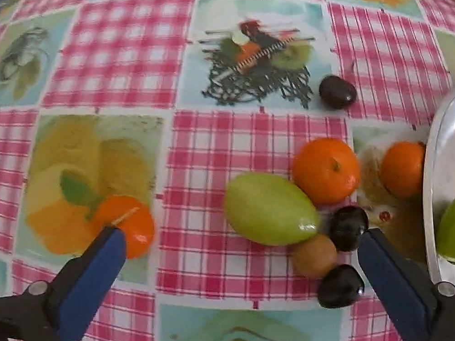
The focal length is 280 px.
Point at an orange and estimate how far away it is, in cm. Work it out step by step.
Location: (326, 172)
Edges: (304, 146), (350, 195)
Size in pixels = √((350 - 304)² + (195 - 146)²) = 67 px
Actual size ≈ 3.9 cm
Depth = focal length × actual size / size in pixels = 280 × 3.9 / 67 = 16.3 cm
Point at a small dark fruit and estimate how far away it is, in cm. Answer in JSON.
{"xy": [342, 287], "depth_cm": 13.5}
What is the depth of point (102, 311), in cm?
14.5
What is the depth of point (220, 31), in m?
0.222
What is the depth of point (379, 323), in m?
0.144
